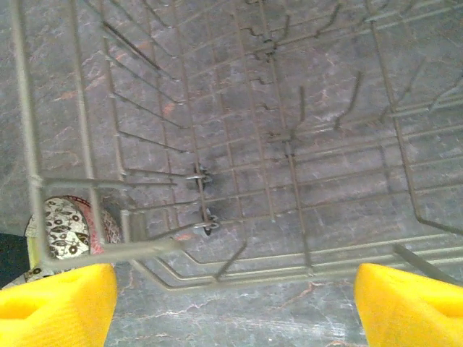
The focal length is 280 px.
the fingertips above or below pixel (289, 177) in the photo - below
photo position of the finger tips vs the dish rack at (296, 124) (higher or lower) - lower
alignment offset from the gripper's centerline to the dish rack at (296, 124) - right by 0.073 m, down by 0.024 m
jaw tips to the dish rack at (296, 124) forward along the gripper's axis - 0.255 m
